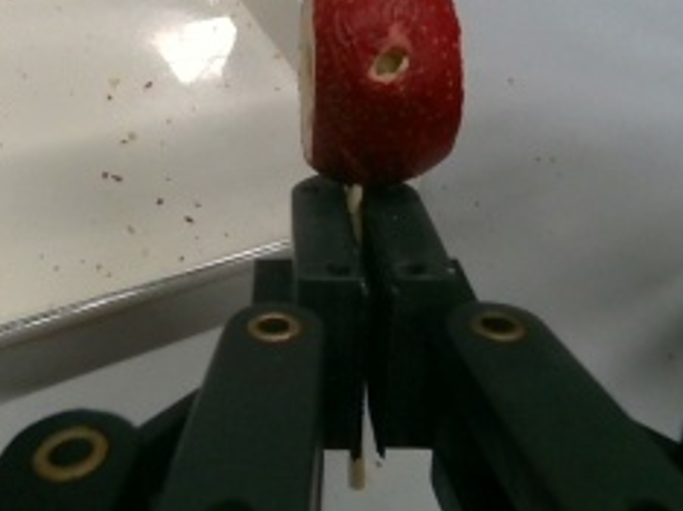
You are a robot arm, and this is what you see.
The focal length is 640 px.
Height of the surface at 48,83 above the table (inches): 0.0
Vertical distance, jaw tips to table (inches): 1.9
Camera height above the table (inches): 5.2
